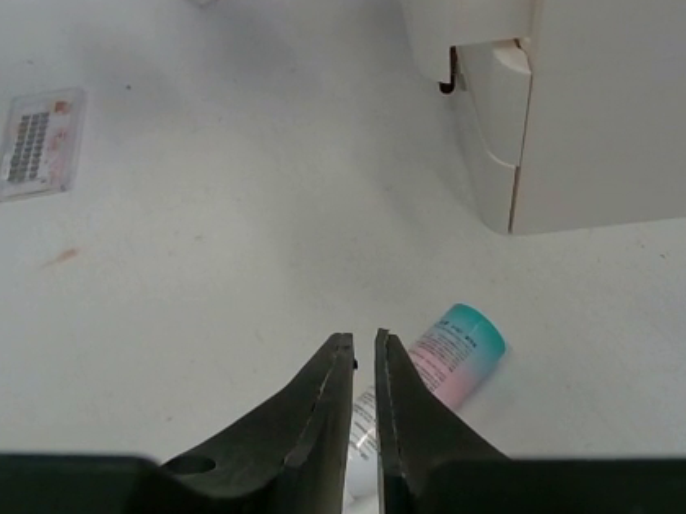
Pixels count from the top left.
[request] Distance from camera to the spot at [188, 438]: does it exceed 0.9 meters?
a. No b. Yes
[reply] a
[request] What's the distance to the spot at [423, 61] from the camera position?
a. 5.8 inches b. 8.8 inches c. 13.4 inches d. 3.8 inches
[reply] c
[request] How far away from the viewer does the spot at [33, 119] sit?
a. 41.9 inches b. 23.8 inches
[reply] b
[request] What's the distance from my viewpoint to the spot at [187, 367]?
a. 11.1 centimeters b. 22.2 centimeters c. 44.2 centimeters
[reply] c
